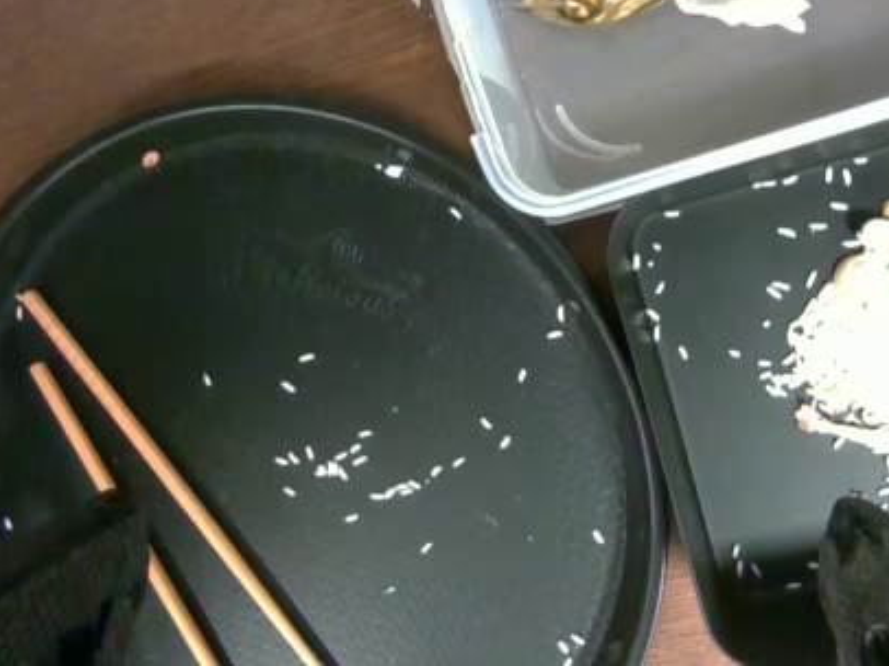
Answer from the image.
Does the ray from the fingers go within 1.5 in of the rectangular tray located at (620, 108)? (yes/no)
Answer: No.
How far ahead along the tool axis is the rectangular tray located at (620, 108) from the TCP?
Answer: Approximately 8.7 in.
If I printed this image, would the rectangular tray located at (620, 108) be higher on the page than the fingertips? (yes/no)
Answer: Yes.
